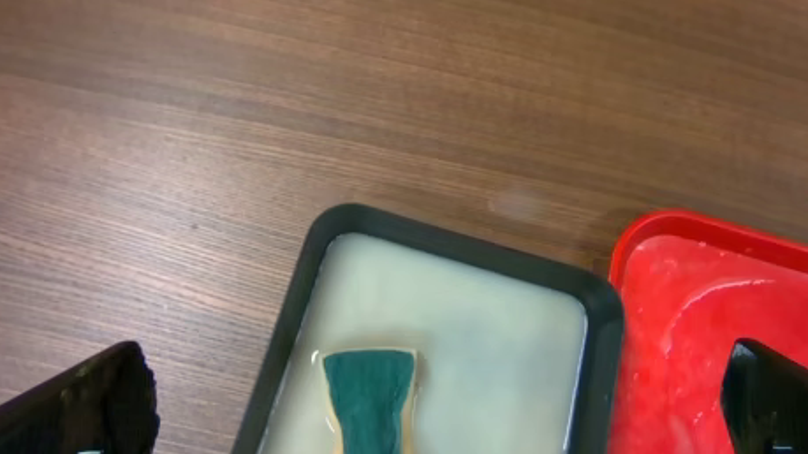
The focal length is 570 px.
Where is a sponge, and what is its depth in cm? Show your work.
Position in the image: (370, 373)
Edges: (331, 418), (410, 416)
Span in pixels = sqrt((410 - 331)^2 + (418 - 416)^2) = 79 px
Physical span: about 4.3 cm
Distance = focal length * physical span / span in pixels = 570 * 4.3 / 79 = 31.0 cm
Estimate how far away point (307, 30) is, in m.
0.415
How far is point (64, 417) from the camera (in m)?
0.075
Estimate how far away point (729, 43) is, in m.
0.454
